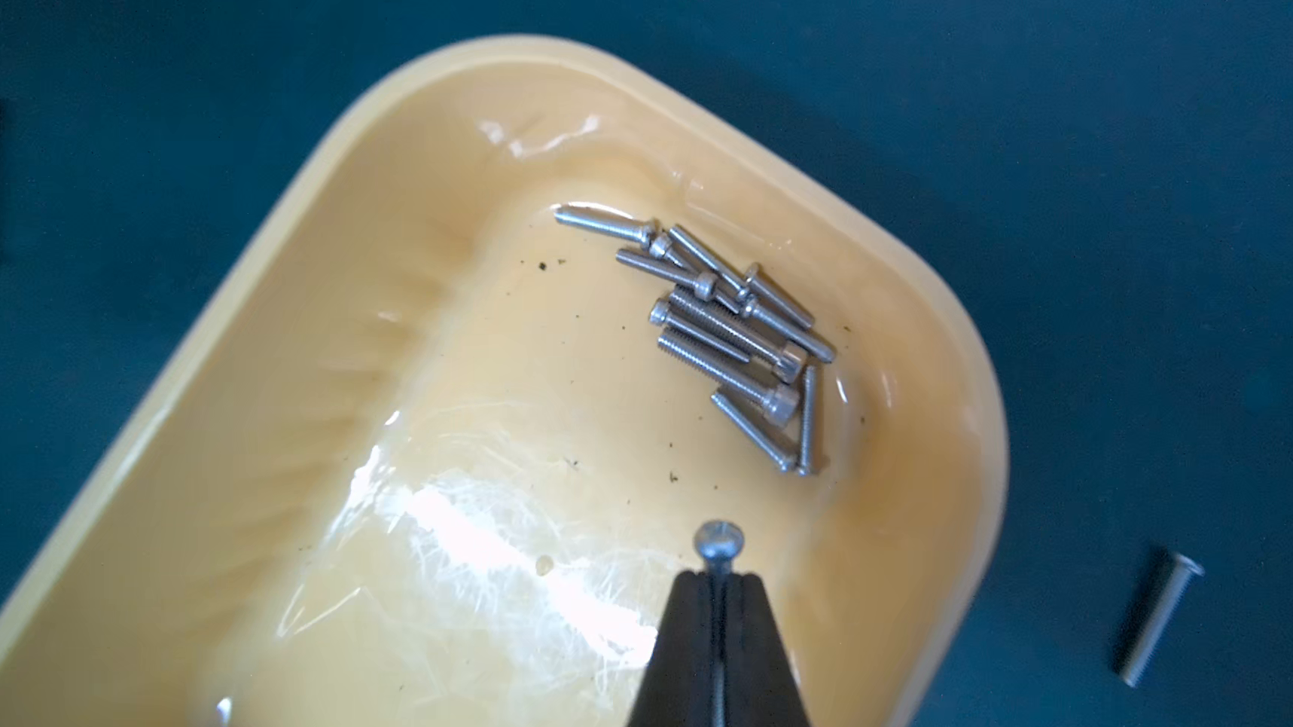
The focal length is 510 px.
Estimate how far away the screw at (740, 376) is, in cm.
16.9
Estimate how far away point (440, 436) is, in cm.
17.0
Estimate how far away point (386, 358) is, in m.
0.16
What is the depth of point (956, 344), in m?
0.12
